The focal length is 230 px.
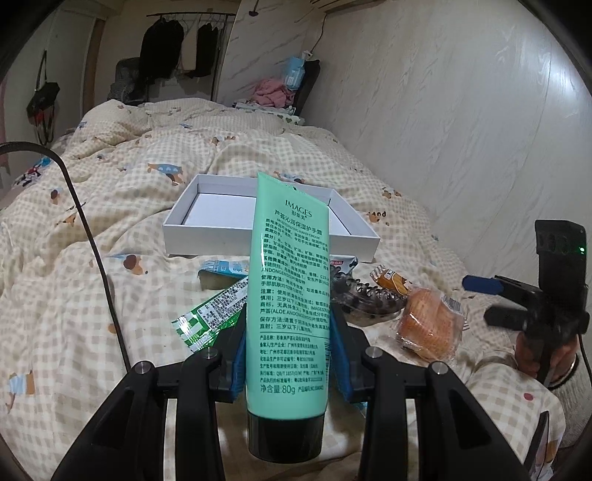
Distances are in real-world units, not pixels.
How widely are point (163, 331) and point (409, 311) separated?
199mm

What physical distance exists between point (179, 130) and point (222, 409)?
0.830 meters

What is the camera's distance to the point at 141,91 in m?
1.497

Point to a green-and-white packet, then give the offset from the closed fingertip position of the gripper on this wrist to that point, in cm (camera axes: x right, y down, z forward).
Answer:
(211, 311), offset (-5.5, 0.6, 1.8)

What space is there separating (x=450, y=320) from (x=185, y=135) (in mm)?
619

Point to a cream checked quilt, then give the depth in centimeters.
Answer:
(111, 207), 23.9 centimeters

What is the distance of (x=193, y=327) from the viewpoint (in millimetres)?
139

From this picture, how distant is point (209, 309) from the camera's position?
0.488 feet

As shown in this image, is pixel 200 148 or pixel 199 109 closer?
pixel 200 148

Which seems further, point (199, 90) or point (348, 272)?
point (199, 90)

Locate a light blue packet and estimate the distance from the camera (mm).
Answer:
[222, 267], 185 mm

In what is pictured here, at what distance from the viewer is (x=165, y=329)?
0.139 metres

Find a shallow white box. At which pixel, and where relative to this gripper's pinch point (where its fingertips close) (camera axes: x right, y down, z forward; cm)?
(222,212), offset (-10.8, -9.8, 21.7)

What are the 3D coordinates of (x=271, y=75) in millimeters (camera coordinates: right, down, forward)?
(-172, -1657, 1650)

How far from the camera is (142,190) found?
0.951ft

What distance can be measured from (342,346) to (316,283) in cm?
3.5

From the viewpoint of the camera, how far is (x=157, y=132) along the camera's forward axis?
61.0 centimetres

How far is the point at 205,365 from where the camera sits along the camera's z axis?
0.229 feet

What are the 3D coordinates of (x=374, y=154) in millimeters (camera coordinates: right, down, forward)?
(394, -457, 942)

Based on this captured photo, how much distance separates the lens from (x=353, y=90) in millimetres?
1004

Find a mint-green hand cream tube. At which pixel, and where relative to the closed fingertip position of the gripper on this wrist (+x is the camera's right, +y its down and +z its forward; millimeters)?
[289, 289], offset (0, -19, -33)

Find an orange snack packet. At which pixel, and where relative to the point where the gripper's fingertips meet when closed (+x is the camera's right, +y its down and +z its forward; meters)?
(392, 279), offset (0.119, -0.003, 0.113)

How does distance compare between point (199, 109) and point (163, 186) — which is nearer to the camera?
point (163, 186)
